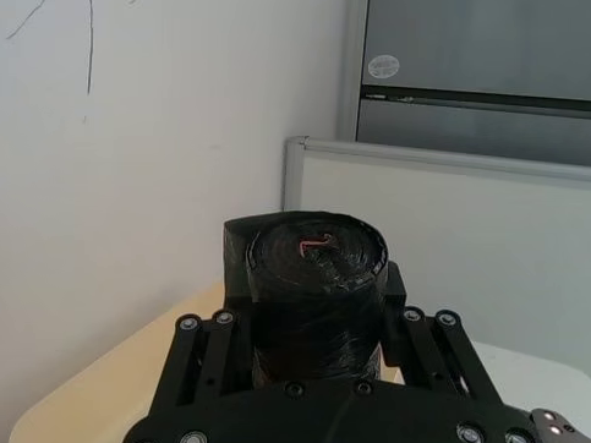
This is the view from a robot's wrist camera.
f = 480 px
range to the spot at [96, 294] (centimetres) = 51.2
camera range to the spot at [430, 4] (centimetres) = 106.6
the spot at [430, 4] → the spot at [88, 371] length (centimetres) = 100.1
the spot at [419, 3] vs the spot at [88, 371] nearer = spot at [88, 371]
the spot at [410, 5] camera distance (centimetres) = 108.0
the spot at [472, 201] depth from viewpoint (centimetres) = 80.0
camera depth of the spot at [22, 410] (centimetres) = 43.7
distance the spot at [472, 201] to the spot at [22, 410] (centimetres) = 68.8
